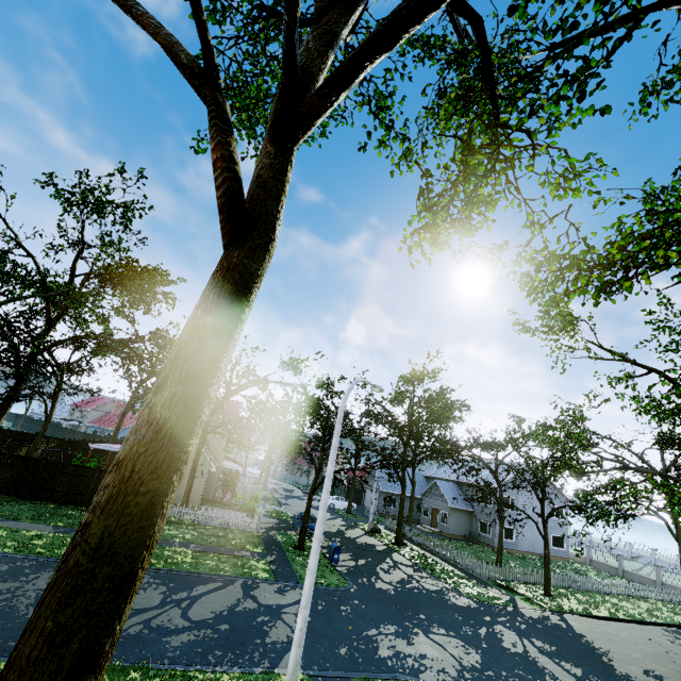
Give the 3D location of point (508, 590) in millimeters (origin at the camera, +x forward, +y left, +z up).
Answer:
(22500, -11074, -16488)

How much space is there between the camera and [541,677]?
12148 mm

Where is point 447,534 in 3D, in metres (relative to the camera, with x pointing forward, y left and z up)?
(38.41, -12.06, -21.90)

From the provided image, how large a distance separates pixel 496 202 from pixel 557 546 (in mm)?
42495

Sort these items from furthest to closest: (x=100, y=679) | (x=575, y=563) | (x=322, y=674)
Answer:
(x=575, y=563) → (x=322, y=674) → (x=100, y=679)

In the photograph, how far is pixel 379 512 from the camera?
4469 centimetres

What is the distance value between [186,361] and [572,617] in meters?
26.5

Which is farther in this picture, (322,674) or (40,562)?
(40,562)

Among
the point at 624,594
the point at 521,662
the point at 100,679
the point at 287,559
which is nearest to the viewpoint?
the point at 100,679

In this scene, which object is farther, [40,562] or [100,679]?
[40,562]

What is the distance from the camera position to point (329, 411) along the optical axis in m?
25.3

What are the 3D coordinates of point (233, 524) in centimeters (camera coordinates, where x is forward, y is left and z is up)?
(2330, 732, -1256)

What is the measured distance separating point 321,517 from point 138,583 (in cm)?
574

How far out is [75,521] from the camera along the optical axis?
1844 centimetres

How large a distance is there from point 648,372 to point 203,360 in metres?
21.2

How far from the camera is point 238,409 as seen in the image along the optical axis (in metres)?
34.3

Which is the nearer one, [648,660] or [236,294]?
[236,294]

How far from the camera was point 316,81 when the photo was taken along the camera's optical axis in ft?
26.8

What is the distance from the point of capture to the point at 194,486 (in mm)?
26547

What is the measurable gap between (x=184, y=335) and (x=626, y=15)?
12411 mm

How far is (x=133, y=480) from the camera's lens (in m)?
4.62

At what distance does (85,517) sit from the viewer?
4469 millimetres

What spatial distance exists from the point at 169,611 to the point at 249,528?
492 inches
